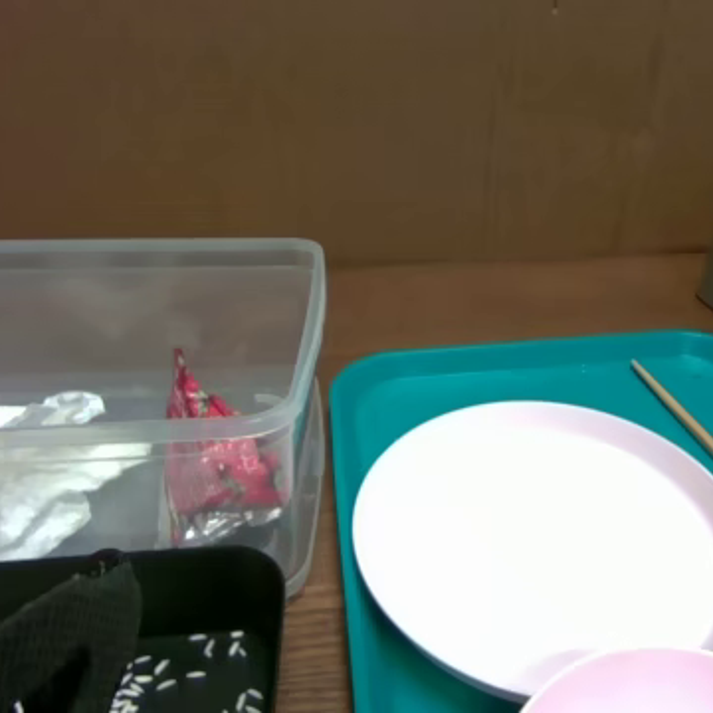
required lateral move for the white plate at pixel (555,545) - right
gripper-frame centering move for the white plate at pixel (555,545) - 52 millimeters right / 146 millimeters down
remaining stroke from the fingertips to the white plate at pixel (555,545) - 169 millimeters
